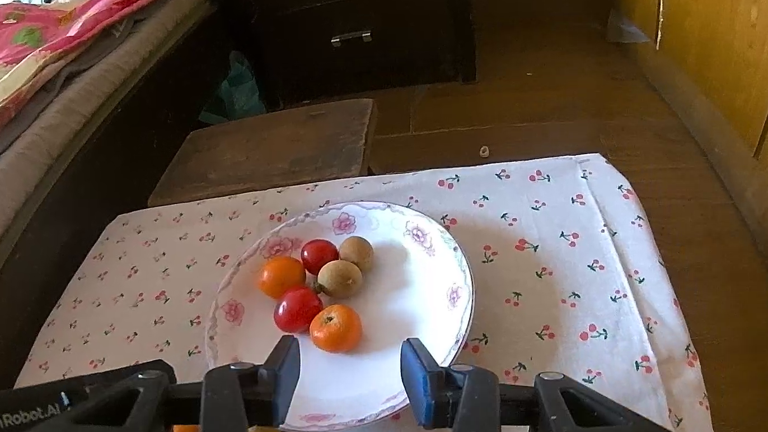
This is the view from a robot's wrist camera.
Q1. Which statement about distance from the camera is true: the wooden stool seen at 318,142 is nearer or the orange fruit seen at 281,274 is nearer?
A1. the orange fruit is nearer

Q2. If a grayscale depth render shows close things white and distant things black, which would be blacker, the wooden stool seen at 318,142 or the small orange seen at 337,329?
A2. the wooden stool

